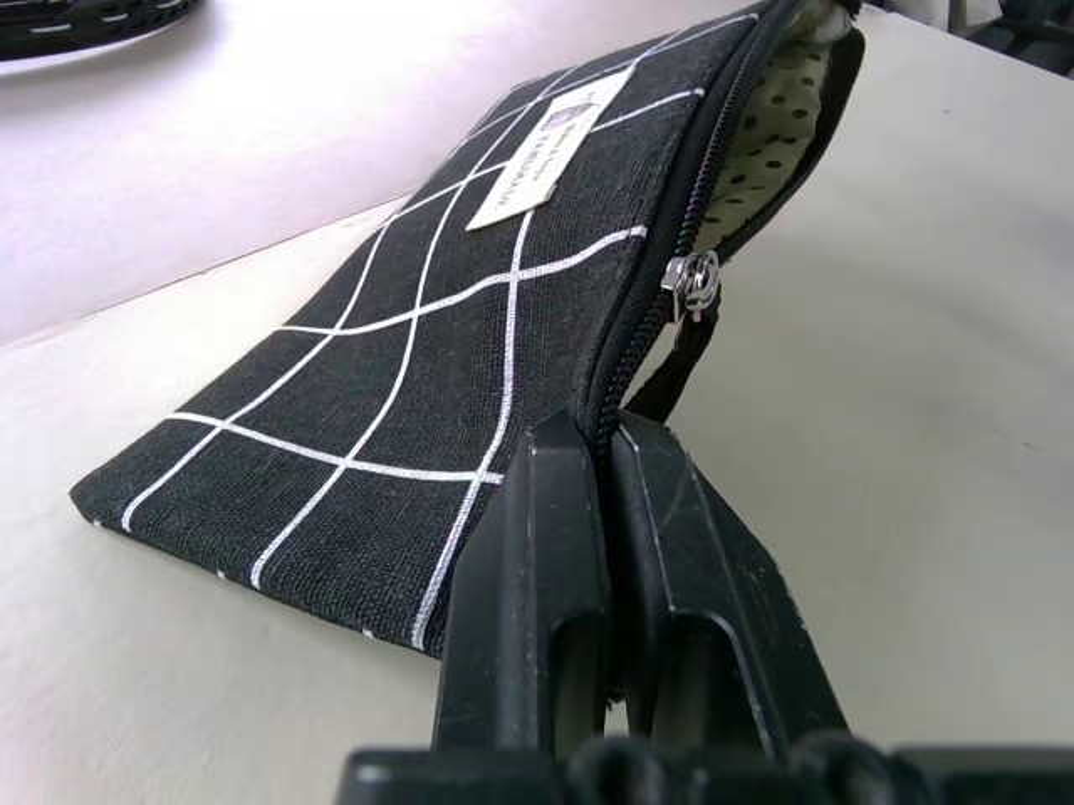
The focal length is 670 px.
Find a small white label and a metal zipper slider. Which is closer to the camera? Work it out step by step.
Small white label: at (542, 158), depth: about 15.8 cm
Metal zipper slider: at (692, 277), depth: about 10.8 cm
Depths: 10.8 < 15.8
Closer: metal zipper slider
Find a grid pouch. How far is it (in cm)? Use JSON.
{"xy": [326, 478], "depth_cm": 13.2}
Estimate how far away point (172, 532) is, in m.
0.14
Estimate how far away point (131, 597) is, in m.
0.13
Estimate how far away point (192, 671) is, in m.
0.12
